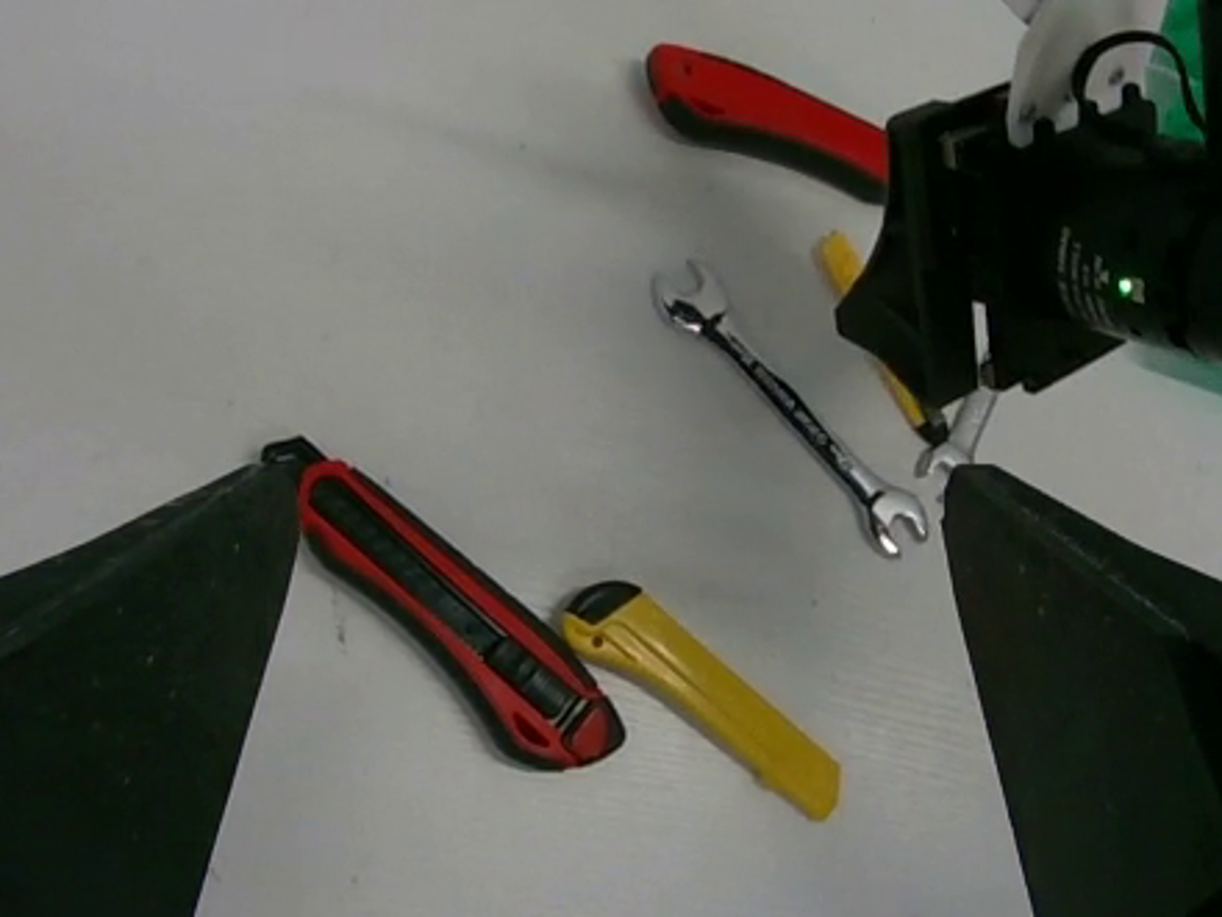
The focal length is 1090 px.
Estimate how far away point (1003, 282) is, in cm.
32.8
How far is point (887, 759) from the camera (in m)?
0.42
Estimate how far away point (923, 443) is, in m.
0.47
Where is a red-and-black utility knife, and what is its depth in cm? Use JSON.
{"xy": [531, 693], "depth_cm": 36.7}
